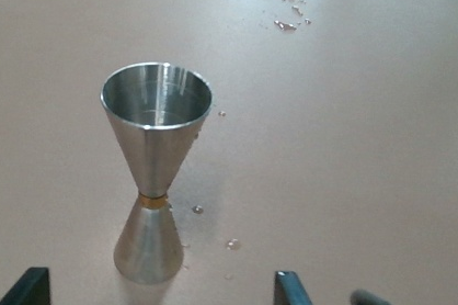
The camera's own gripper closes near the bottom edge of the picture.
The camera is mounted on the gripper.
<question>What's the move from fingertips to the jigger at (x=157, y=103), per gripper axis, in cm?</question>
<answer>0.4 to the left, 7.4 up, 4.3 forward</answer>
